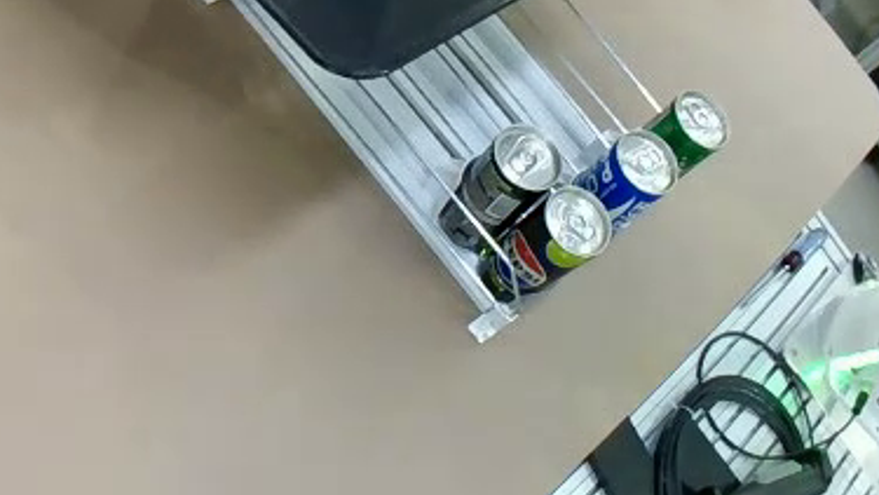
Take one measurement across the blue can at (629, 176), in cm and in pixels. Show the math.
Actual size ≈ 6.4 cm
Endpoints: (601, 200), (668, 144)
Apparent size = √((668 - 601)² + (200 - 144)²) = 87 px
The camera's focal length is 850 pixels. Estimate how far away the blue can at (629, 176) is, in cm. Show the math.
Depth = focal length · actual size / apparent size = 850 · 6.4 / 87 = 62.5 cm
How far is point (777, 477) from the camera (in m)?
0.861
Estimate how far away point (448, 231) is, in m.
0.664
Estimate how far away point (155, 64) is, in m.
0.635
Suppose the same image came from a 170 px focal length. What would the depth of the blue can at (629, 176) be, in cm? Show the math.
Depth = focal length · actual size / apparent size = 170 · 6.4 / 87 = 12.5 cm
